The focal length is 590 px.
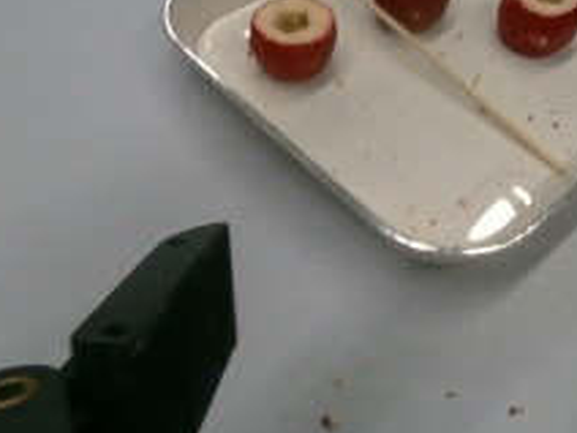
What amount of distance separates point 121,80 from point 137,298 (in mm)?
154

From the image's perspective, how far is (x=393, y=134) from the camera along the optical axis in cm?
19.2

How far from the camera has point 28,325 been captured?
164mm

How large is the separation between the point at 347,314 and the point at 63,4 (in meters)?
0.169

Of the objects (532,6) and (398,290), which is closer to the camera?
(398,290)

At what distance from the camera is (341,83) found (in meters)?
0.206

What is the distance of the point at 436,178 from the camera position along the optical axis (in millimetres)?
181

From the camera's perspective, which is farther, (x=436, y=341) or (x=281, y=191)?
(x=281, y=191)

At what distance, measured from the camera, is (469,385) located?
0.147 metres

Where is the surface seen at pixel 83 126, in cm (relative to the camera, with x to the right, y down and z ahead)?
(-6.6, -2.9, 20.4)

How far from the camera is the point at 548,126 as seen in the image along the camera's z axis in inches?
7.55

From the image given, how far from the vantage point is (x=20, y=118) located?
0.207m

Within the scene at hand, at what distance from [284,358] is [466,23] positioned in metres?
0.148

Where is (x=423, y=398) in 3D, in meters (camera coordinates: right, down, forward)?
(0.034, 0.046, 0.146)

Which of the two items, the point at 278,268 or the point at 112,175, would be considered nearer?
the point at 278,268

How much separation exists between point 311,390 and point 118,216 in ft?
0.257

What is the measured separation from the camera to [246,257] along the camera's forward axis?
0.172 meters
